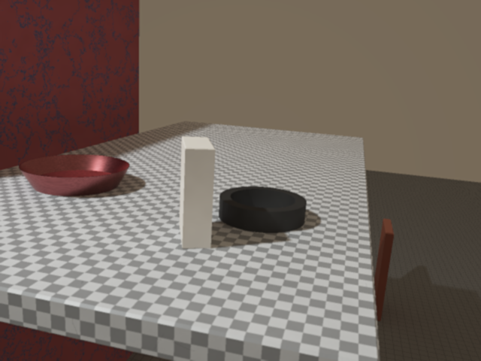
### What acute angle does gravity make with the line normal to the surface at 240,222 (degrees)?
90°.

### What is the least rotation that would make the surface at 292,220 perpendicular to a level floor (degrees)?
0°.

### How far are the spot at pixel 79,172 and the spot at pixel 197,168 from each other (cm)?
31.1 cm.

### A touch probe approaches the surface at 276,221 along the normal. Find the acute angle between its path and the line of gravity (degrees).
90°.

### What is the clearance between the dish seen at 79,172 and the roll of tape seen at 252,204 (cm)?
14.4 cm.

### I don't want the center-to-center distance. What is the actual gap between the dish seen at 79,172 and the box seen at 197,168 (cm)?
13.6 cm.

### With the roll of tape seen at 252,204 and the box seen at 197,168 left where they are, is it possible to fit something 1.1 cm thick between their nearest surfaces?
Yes.

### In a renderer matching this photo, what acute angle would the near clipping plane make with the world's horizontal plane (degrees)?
76°.

